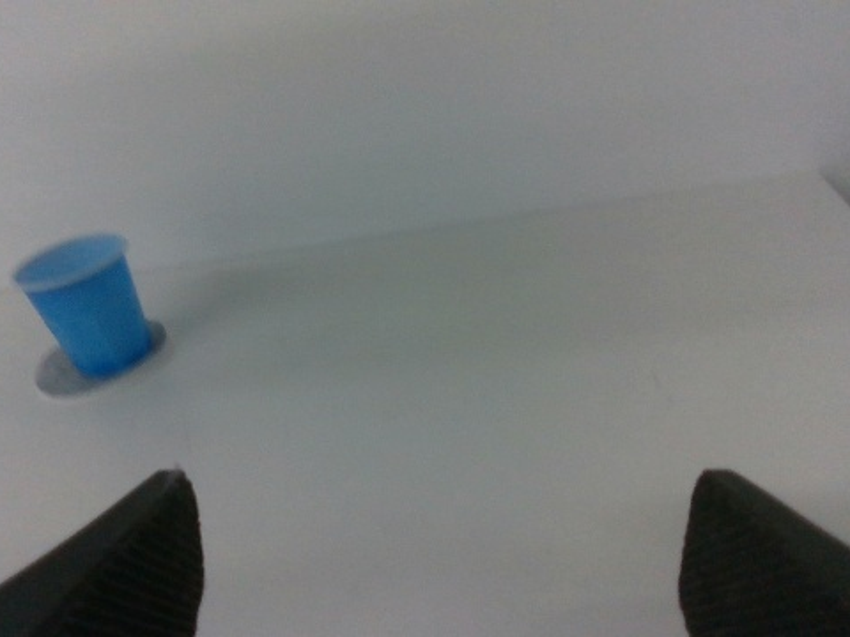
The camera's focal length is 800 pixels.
the cup axial distance ahead of gripper: 0.39 m
L/R offset from the jaws to the cup: 0.19 m left
